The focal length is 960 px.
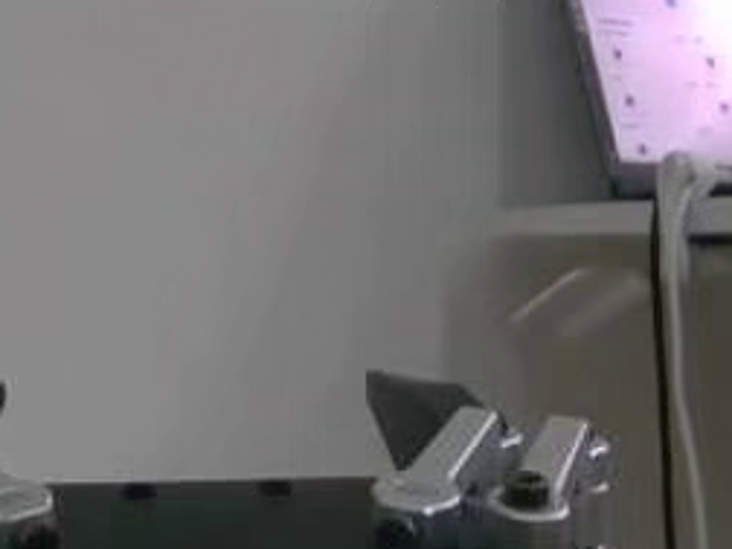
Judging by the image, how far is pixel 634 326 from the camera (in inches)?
25.60

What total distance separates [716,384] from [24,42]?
0.488 meters

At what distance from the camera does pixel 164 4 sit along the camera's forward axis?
0.616 m

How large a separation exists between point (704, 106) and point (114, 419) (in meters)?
0.453

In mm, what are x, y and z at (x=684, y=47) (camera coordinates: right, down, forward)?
(217, -160, 717)

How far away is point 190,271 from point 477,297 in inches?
8.61

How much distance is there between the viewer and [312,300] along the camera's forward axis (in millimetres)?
670

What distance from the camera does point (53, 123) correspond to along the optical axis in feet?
1.917

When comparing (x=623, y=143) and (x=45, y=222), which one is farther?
(x=623, y=143)

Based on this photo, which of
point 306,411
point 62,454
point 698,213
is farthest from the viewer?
point 306,411

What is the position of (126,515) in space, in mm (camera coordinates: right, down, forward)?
(-40, 40, 158)

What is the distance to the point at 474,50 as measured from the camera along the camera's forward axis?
72.8 cm

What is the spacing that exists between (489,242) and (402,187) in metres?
0.081

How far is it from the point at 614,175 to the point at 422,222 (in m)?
0.133

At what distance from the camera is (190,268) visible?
0.629 meters

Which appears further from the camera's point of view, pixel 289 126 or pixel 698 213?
pixel 289 126

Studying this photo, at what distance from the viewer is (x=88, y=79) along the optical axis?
59.4 centimetres

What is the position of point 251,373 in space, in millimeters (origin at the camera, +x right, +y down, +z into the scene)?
(-79, 66, 650)

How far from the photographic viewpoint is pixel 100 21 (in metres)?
0.596

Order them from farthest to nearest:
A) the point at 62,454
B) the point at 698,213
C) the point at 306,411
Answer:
1. the point at 306,411
2. the point at 62,454
3. the point at 698,213

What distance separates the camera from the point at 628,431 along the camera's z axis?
717 millimetres

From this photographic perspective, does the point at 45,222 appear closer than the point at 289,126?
Yes

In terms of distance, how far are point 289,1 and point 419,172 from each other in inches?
6.08
